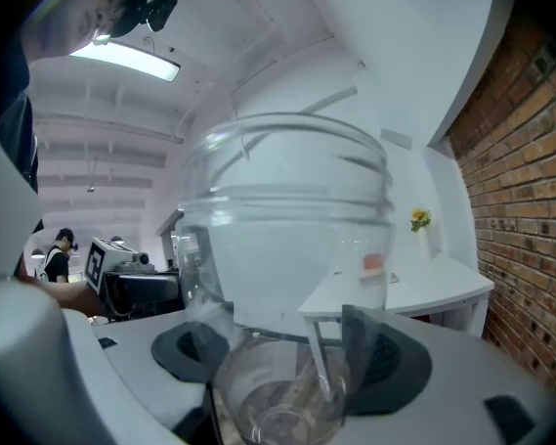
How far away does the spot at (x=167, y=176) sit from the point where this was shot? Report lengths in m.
Somewhere near 2.988 m.
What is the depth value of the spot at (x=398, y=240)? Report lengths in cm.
The depth is 81.8 cm.
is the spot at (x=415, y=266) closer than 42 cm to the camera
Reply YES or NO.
NO
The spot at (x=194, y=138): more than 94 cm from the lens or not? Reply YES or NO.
YES
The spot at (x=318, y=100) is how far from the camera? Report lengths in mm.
1048 mm from the camera.
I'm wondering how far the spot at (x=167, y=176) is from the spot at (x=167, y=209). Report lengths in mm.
My estimate is 782 mm.
